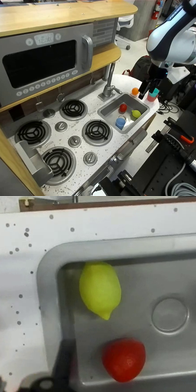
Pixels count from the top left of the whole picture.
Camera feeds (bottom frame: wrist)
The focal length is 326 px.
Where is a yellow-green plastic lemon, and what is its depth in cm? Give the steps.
Pixel: (100, 289)
Edges: (79, 290), (121, 290)
Span in the image = 121 - 79 = 42 px
True span ~ 3.7 cm
Depth = focal length * true span / span in the image = 326 * 3.7 / 42 = 28.7 cm
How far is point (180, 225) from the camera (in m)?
0.253
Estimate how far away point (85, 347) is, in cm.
33.7
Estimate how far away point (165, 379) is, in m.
0.354
